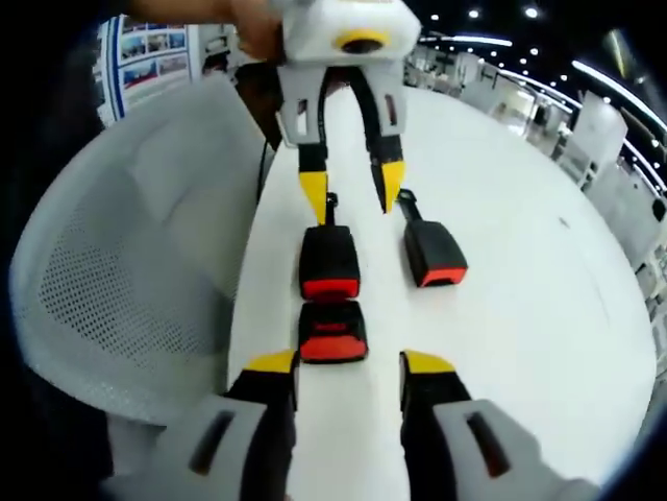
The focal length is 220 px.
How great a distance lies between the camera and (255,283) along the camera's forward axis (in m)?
0.20

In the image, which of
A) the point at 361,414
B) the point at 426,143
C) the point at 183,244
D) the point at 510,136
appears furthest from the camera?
the point at 510,136

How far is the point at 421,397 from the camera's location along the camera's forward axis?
0.220ft

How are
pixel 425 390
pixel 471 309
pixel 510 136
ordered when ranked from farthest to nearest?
pixel 510 136 > pixel 471 309 > pixel 425 390

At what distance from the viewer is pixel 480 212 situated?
284mm

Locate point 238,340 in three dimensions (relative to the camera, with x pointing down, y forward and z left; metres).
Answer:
(0.073, 0.162, 0.088)

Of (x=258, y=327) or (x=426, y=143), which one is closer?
(x=258, y=327)

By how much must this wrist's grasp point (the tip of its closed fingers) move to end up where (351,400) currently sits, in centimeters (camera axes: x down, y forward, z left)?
(4.6, 1.3, -0.4)

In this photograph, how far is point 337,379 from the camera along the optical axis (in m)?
0.15

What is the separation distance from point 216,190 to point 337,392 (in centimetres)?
23.9

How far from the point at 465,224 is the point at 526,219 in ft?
0.55

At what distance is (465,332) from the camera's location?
6.75 inches

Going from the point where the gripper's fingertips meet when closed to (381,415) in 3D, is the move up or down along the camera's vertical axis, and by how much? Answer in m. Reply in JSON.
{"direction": "down", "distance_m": 0.058}

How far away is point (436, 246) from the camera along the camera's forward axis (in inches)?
7.79

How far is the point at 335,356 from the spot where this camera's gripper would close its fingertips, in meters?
0.02

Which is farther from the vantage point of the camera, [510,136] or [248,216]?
[510,136]

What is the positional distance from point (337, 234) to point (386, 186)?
6.3 cm

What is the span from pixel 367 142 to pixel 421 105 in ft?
2.91

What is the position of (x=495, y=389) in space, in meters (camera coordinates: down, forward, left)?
(0.121, 0.133, -0.139)

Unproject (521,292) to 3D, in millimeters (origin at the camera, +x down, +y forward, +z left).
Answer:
(45, 196, -217)

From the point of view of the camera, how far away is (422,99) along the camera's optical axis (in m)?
0.91

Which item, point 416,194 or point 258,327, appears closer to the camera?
point 258,327

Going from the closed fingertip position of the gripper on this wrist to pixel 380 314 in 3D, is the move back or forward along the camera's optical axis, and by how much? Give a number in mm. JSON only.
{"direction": "forward", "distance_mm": 58}

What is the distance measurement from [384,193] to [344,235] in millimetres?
52

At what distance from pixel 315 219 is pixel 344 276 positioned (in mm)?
110

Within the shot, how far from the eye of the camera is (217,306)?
188 millimetres

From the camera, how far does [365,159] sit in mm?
360
